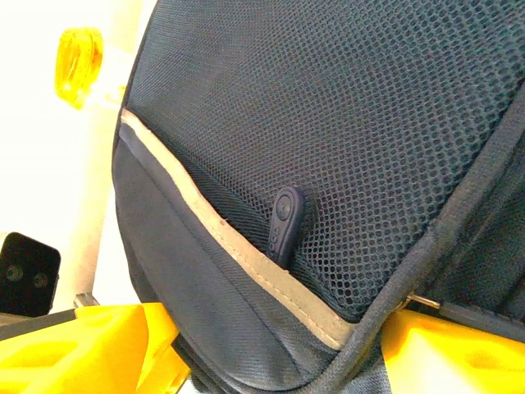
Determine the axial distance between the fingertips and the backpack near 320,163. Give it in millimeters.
26
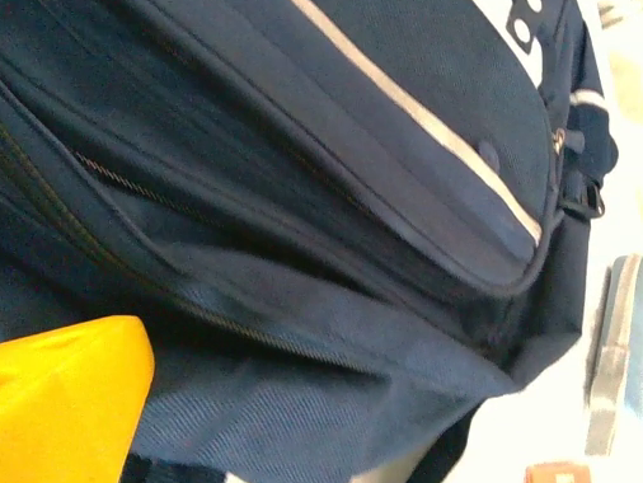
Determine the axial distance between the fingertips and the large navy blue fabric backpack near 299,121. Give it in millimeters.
66
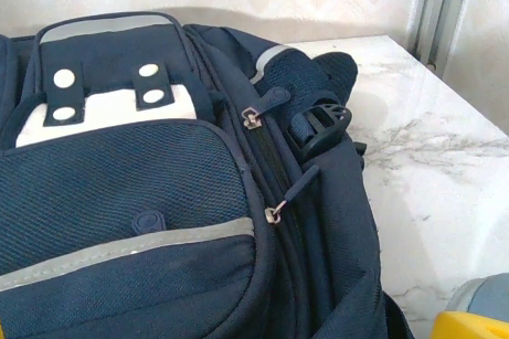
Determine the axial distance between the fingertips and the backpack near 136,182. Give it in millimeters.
115
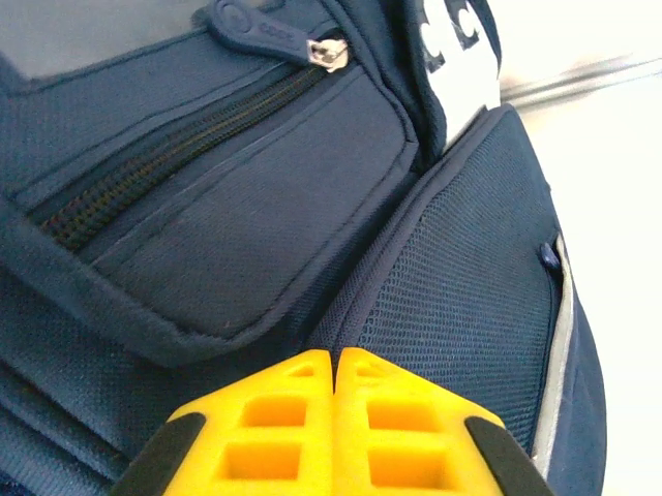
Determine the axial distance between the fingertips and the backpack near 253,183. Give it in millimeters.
33
